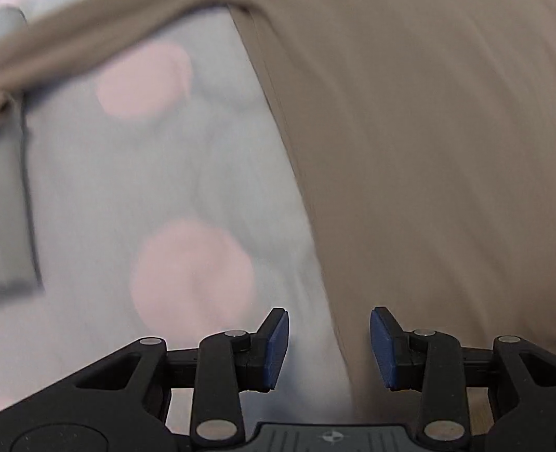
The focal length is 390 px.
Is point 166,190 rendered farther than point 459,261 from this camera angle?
Yes

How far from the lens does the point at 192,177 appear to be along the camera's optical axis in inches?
9.20

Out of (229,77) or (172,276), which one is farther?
(229,77)

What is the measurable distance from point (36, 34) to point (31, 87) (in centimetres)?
4.6

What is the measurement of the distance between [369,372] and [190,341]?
100 mm

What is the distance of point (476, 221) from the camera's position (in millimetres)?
212

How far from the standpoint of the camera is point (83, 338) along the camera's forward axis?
21.0 cm

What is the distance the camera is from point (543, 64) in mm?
247

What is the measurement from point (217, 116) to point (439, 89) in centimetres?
15.1

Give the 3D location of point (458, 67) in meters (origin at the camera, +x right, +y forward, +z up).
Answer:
(0.128, 0.243, 0.116)

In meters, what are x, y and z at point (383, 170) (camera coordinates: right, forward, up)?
(0.062, 0.224, 0.033)

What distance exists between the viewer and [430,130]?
0.230 m

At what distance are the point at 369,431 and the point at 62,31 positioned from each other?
0.323m

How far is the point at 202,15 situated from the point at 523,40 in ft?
0.874

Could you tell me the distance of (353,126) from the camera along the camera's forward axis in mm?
233

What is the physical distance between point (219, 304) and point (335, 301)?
65 mm

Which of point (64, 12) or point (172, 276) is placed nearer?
point (172, 276)

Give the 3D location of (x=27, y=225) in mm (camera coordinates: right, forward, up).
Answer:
(-177, 232, 1)

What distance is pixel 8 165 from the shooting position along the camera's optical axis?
0.227 meters

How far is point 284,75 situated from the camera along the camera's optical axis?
246 millimetres

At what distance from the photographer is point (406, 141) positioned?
0.228 metres
